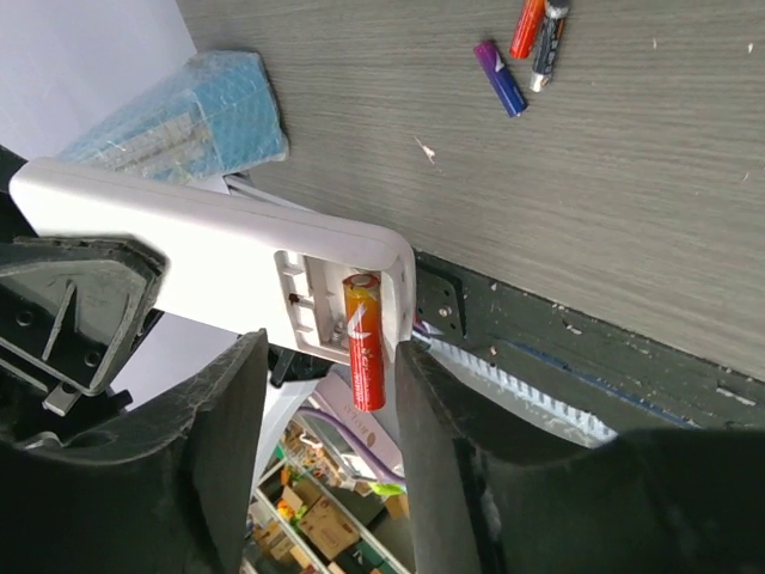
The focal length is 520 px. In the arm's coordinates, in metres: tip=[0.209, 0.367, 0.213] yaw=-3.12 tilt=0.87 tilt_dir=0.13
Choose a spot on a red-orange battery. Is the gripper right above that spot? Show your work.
Red-orange battery: pixel (363, 307)
Spot straight below the gripper: (679, 88)
Offset right in the picture ~ 0.002 m
Offset up in the picture ~ 0.013 m, after correcting for the viewing angle (in raw pixels, the point is below the landing spot)
Picture right, in the arm's axes = (cos(yaw), sin(yaw)) = (cos(-3.12), sin(-3.12)) = (-1.000, -0.022)
Picture up, in the arm's axes = (-sin(yaw), cos(yaw)) = (0.022, -1.000)
Move = offset right * picture right + offset up * picture up = 0.002 * (-1.000, -0.022) + 0.013 * (0.022, -1.000) = (-0.002, -0.013) m
Target = tip + move = (0.209, 0.367) + (-0.002, -0.013) = (0.207, 0.354) m
Distance to move = sqrt((-0.002)**2 + (-0.013)**2) = 0.013 m
Lined up (within 0.02 m)? 0.013 < 0.02, so yes
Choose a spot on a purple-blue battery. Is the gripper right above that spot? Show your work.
Purple-blue battery: pixel (490, 59)
Spot straight below the gripper: (679, 88)
Offset right in the picture ~ -0.090 m
Offset up in the picture ~ -0.024 m, after correcting for the viewing angle (in raw pixels, the point is above the landing spot)
Picture right, in the arm's axes = (cos(yaw), sin(yaw)) = (cos(-3.12), sin(-3.12)) = (-1.000, -0.022)
Picture up, in the arm's axes = (-sin(yaw), cos(yaw)) = (0.022, -1.000)
Move = offset right * picture right + offset up * picture up = -0.090 * (-1.000, -0.022) + (-0.024) * (0.022, -1.000) = (0.089, 0.026) m
Target = tip + move = (0.209, 0.367) + (0.089, 0.026) = (0.298, 0.393) m
Distance to move = sqrt(0.089**2 + 0.026**2) = 0.093 m
Lined up (within 0.02 m)? 0.093 >= 0.02, so no
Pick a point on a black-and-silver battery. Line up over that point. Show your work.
Black-and-silver battery: pixel (539, 65)
Spot straight below the gripper: (679, 88)
Offset right in the picture ~ -0.061 m
Offset up in the picture ~ -0.015 m, after correcting for the viewing angle (in raw pixels, the point is above the landing spot)
Picture right, in the arm's axes = (cos(yaw), sin(yaw)) = (cos(-3.12), sin(-3.12)) = (-1.000, -0.022)
Picture up, in the arm's axes = (-sin(yaw), cos(yaw)) = (0.022, -1.000)
Move = offset right * picture right + offset up * picture up = -0.061 * (-1.000, -0.022) + (-0.015) * (0.022, -1.000) = (0.061, 0.016) m
Target = tip + move = (0.209, 0.367) + (0.061, 0.016) = (0.270, 0.383) m
Distance to move = sqrt(0.061**2 + 0.016**2) = 0.063 m
Lined up before moving (within 0.02 m)? 0.063 >= 0.02, so no
